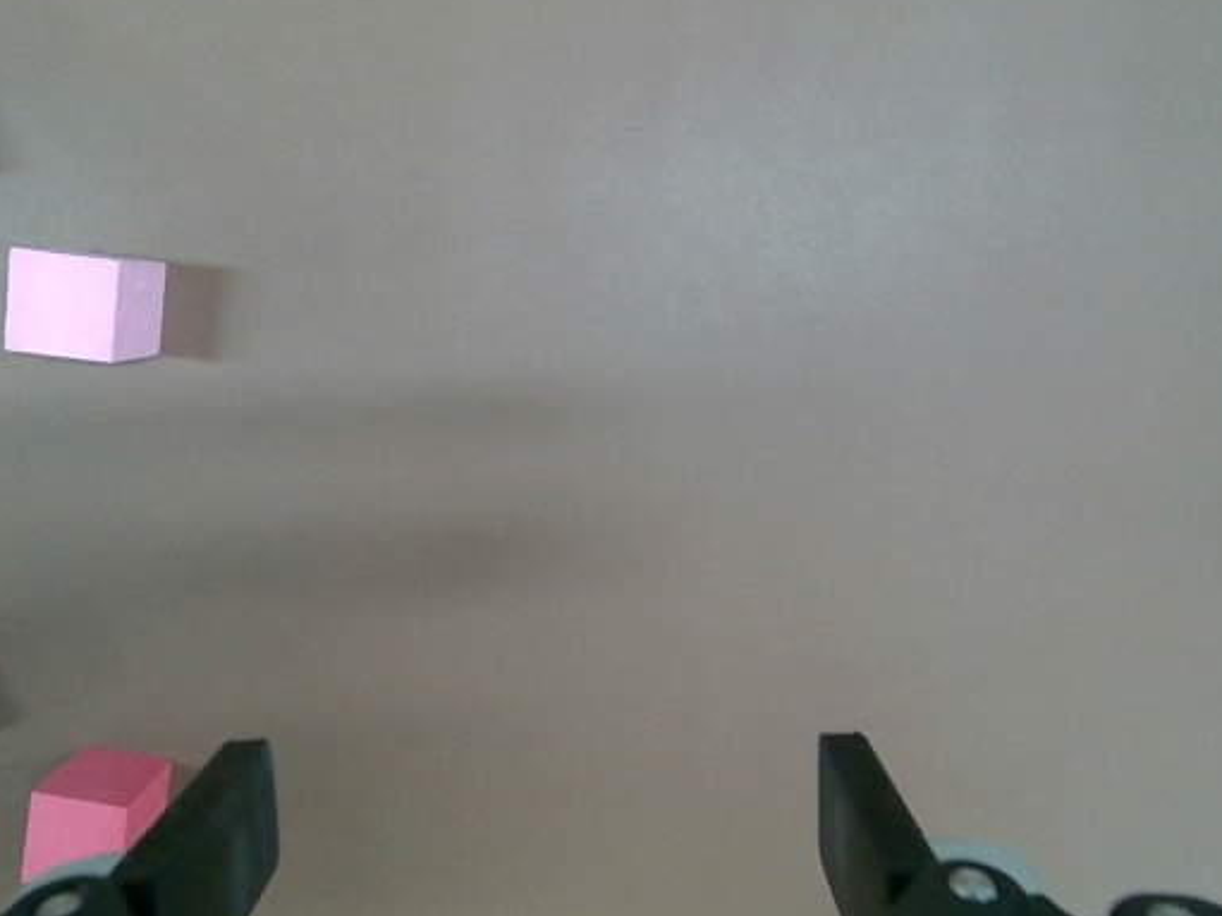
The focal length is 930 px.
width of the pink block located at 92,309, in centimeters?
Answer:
5.6
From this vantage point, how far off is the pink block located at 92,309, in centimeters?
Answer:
51.4
